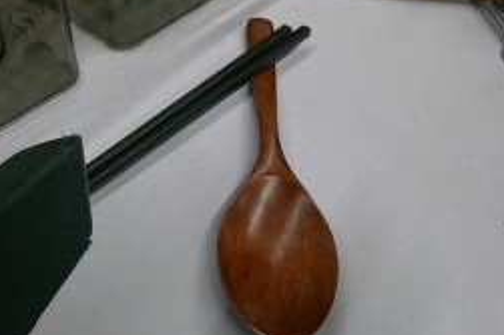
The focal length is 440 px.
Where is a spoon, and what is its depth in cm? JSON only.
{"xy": [278, 253], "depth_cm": 14.9}
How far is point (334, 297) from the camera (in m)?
0.148
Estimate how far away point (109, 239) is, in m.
0.160
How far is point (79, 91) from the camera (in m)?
0.209
